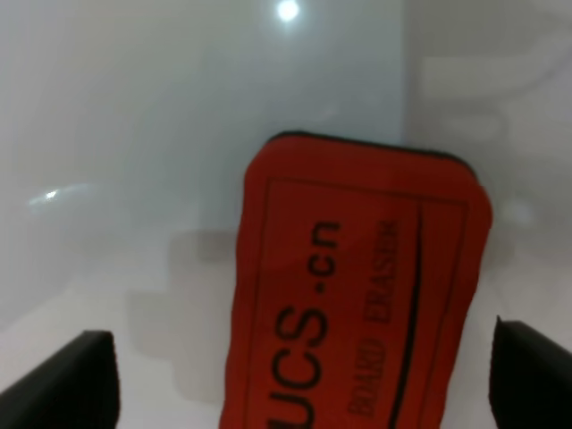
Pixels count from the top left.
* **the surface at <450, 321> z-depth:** 140 millimetres
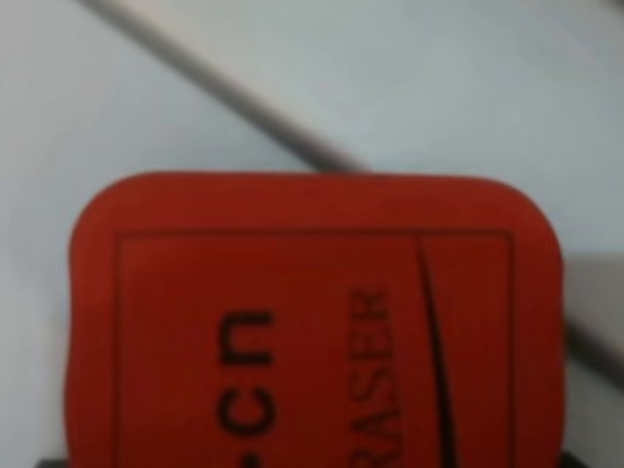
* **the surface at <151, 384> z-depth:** 105 millimetres
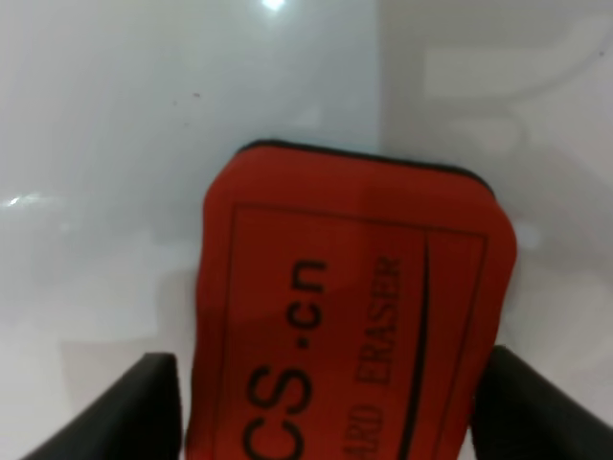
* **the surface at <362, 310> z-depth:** 102 millimetres
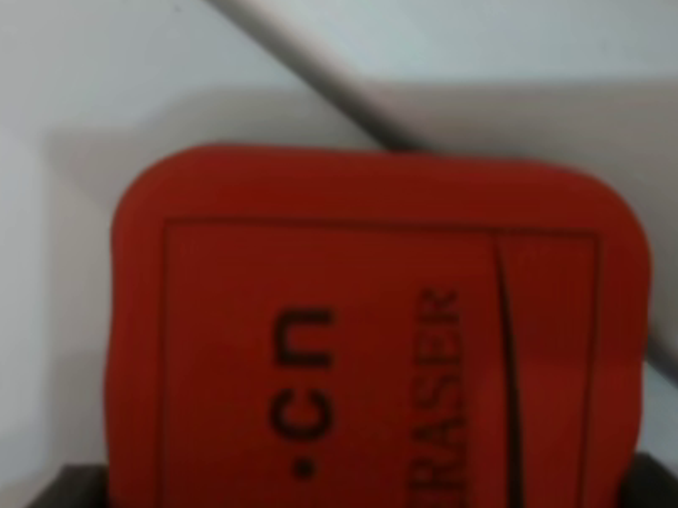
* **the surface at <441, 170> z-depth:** 115 millimetres
